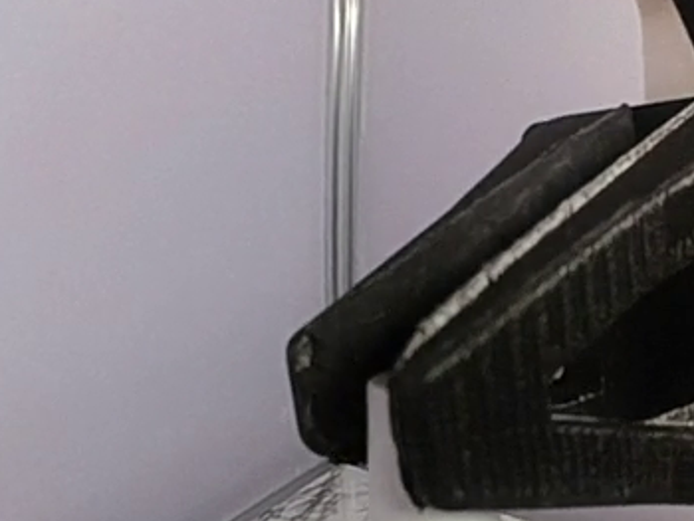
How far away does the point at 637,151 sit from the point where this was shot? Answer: 8.5 cm
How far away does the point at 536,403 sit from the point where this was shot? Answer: 6.9 cm
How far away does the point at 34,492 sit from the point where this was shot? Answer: 56.6 cm
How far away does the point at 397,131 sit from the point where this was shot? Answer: 82.2 cm
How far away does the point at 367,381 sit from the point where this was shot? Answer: 7.5 cm
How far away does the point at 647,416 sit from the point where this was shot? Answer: 10.2 cm
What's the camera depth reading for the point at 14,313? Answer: 54.4 cm
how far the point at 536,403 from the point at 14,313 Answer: 57.1 cm
